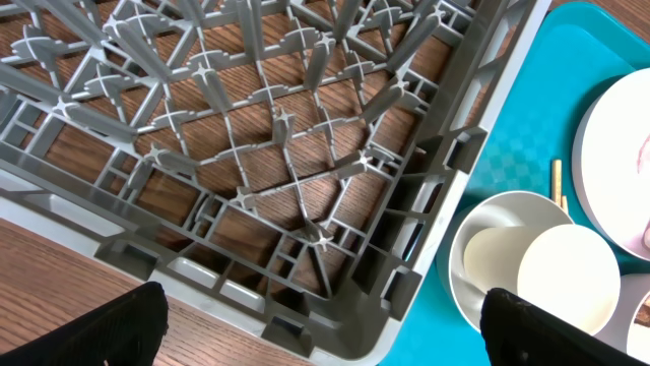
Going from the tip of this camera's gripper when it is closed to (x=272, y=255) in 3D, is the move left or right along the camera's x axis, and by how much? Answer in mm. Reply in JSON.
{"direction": "left", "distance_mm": 42}

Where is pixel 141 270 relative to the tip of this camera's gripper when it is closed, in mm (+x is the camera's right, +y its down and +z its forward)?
(-96, 12, 77)

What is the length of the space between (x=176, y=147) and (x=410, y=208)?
190mm

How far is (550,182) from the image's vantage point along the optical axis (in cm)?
31.6

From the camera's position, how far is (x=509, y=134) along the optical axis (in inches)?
12.27

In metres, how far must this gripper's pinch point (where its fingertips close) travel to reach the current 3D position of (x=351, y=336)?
0.129

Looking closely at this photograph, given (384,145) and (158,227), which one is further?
(384,145)

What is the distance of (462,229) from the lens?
294 millimetres

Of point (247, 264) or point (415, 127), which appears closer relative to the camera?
point (247, 264)

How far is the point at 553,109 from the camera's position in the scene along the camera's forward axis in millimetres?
319

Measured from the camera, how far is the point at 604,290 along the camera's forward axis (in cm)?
22.0

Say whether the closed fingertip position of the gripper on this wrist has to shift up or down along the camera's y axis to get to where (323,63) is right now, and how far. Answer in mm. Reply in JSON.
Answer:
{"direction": "up", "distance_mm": 112}

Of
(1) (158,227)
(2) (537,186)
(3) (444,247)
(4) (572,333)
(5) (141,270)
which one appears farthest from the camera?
(2) (537,186)

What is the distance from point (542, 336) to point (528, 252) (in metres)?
0.168

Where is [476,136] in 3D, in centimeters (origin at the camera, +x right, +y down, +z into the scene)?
(9.5, -3.0, 20.7)

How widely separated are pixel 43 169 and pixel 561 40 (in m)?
0.461

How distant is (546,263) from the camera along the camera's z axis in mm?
216

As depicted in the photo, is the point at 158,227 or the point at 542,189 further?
the point at 542,189

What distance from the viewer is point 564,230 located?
0.714 feet

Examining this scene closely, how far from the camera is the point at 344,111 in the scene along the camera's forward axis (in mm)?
292

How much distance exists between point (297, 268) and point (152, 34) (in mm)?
218

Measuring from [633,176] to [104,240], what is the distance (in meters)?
0.450

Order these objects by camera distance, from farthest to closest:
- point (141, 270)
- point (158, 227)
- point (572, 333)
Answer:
1. point (158, 227)
2. point (141, 270)
3. point (572, 333)

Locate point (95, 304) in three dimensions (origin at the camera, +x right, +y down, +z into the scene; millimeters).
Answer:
(-180, 94, 255)

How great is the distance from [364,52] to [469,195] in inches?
6.33

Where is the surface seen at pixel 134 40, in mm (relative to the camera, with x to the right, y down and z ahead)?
(-114, -86, 195)

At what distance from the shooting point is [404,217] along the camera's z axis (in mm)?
237
